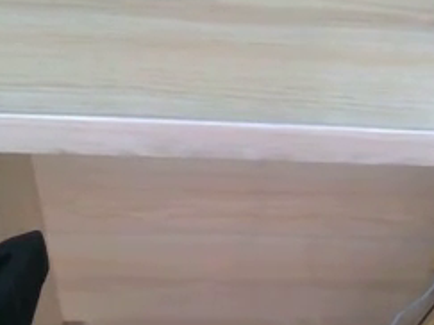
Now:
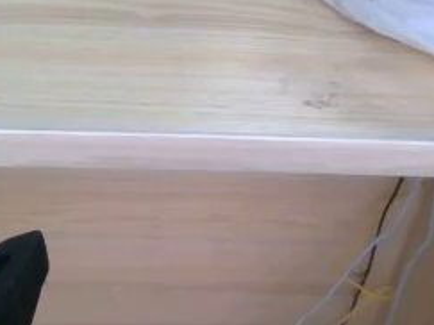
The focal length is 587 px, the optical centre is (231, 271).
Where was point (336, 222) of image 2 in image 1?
[433, 219]
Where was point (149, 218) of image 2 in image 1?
[250, 214]
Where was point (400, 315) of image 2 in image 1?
out of view
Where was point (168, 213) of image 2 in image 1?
[270, 209]
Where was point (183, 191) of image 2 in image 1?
[288, 188]
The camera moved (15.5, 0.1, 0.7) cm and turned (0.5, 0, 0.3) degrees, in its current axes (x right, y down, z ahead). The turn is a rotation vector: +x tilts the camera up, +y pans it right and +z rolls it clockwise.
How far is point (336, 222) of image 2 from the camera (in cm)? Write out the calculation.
Same point in image 1: (433, 219)
Lens distortion: small
With the camera's turn undone = (433, 219) rotated by (-0.5, 0, -0.3) degrees = (433, 223)
Parallax in x = 433 - 336 = 97 px
Pixels from centre = 433 - 231 = 202 px
Depth = (focal length · move right - pixels from centre · move ahead) / parallax = (587 · 15.5 - 202 · 0.7) / 97 = (9098.5 - 141.4) / 97 = 8957.1 / 97 = 92.3 cm
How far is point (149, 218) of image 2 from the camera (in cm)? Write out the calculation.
Same point in image 1: (250, 214)
Lens distortion: small
With the camera's turn undone = (250, 214) rotated by (-0.5, 0, -0.3) degrees = (250, 219)
Parallax in x = 250 - 149 = 101 px
Pixels from centre = 250 - 231 = 19 px
Depth = (focal length · move right - pixels from centre · move ahead) / parallax = (587 · 15.5 - 19 · 0.7) / 101 = (9098.5 - 13.3) / 101 = 9085.2 / 101 = 90.0 cm
